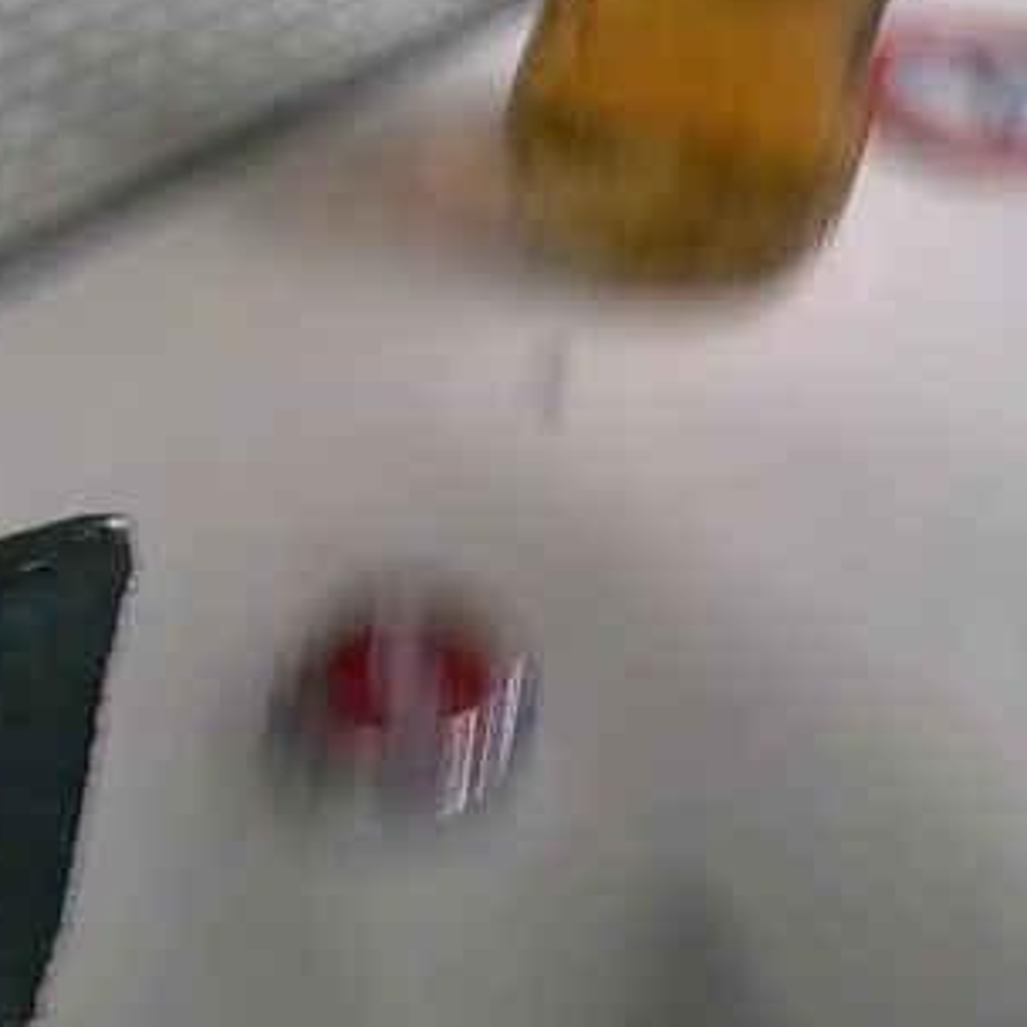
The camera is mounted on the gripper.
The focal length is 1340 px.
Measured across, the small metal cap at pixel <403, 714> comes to 2.6 centimeters.
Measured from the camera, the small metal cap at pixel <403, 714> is 14.0 centimeters away.
